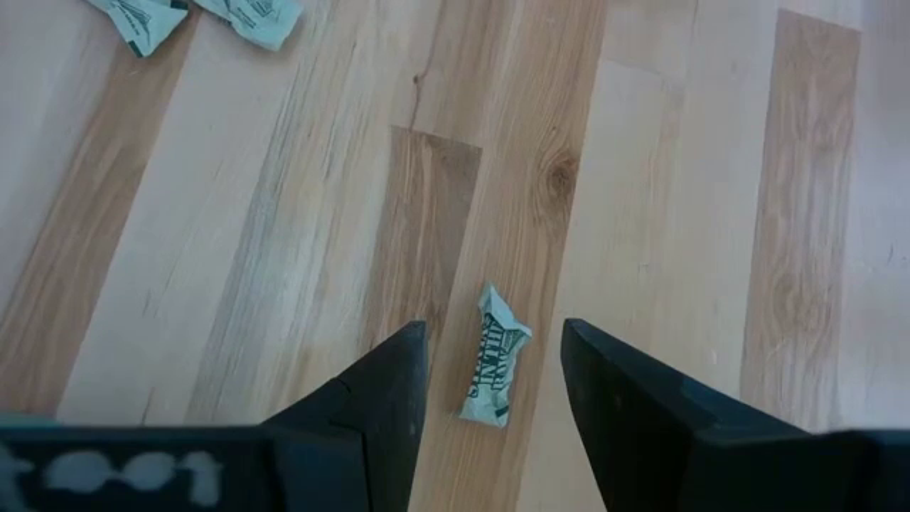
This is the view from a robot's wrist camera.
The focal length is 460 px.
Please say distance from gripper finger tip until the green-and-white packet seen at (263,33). 16.7 centimetres
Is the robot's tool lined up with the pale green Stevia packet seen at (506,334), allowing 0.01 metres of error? No
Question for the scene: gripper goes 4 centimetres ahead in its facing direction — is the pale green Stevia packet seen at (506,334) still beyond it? Yes
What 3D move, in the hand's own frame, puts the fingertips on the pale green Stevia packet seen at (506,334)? Right by 0.8 centimetres, down by 2.9 centimetres, forward by 5.5 centimetres
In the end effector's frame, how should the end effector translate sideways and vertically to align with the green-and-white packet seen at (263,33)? Left by 9.2 centimetres, up by 8.0 centimetres
